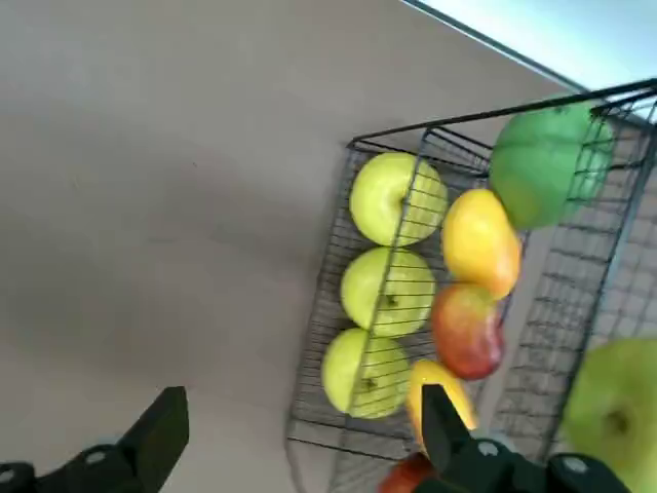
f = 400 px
spatial distance the spot at pixel <466, 149> to the spot at pixel <556, 84> (cm)	17.4
camera-to-spot at pixel <139, 87> distance (cm)	51.0
which nearer the spot at pixel <498, 252> vs the spot at pixel <466, 149>	spot at pixel <498, 252>
camera range to the spot at pixel <31, 42> (cm)	49.9
the spot at pixel <556, 84> distance from lens (cm)	52.8
